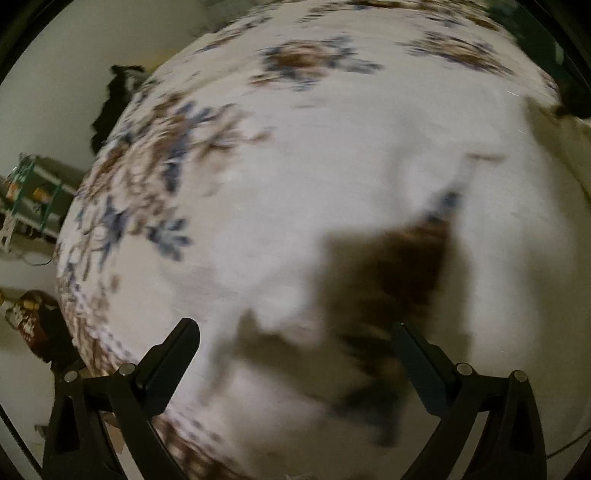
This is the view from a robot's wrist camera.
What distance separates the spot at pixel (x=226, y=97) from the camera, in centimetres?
About 27.0 cm

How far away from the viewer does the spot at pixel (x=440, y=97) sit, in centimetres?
About 19.3 cm

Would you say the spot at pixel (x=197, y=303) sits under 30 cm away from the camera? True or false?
True

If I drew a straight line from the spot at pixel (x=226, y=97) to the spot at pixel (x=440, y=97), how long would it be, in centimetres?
About 27.3 cm

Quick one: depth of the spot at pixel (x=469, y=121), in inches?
About 6.8 in

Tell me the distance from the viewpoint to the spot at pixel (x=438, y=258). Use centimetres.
About 14.4 cm

